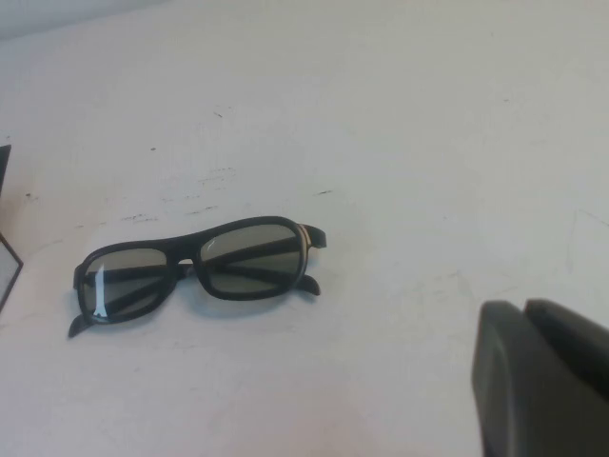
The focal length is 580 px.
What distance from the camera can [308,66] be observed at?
1.947ft

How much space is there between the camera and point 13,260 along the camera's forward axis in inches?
18.00

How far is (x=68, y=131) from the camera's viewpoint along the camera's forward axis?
620 mm

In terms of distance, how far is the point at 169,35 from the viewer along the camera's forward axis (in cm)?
75.6

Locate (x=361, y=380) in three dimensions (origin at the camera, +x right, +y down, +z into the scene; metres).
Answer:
(0.031, 0.073, 0.303)

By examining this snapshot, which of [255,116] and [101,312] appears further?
[255,116]

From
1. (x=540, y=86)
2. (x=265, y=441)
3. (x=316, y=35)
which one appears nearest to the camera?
(x=265, y=441)

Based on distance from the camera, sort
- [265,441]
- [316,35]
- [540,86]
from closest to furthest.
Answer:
[265,441] < [540,86] < [316,35]

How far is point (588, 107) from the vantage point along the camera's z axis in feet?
1.39

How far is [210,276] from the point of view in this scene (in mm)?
361

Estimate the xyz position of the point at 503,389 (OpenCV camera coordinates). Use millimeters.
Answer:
(34, 25, 98)

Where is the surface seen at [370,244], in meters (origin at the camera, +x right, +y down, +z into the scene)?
(0.044, 0.002, 0.376)

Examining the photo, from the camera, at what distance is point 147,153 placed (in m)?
0.54

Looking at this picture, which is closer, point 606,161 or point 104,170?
point 606,161

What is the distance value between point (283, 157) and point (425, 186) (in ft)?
0.43

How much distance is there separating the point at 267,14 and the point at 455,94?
337 mm

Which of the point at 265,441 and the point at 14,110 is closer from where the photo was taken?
the point at 265,441

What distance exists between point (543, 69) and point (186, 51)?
1.362ft

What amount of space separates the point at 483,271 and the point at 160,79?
46.7cm

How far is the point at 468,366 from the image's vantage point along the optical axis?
29.4 cm

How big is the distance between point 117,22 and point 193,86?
0.31 m

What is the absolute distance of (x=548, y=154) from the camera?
39.7 centimetres

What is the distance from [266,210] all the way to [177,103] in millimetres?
238
